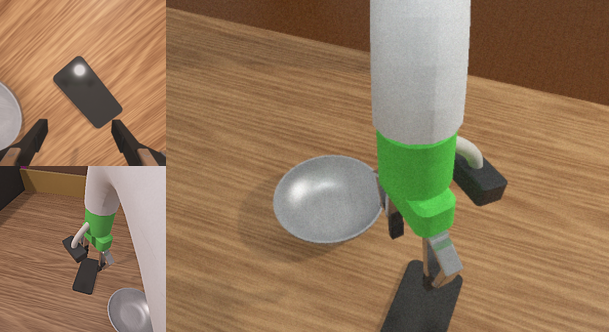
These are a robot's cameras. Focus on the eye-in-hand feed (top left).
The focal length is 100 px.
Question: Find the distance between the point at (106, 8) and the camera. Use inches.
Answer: 6.9 inches.

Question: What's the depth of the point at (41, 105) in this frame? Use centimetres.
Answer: 20.2 centimetres.

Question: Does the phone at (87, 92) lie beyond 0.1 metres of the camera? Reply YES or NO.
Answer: YES.

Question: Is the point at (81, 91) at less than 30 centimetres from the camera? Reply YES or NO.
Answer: YES.

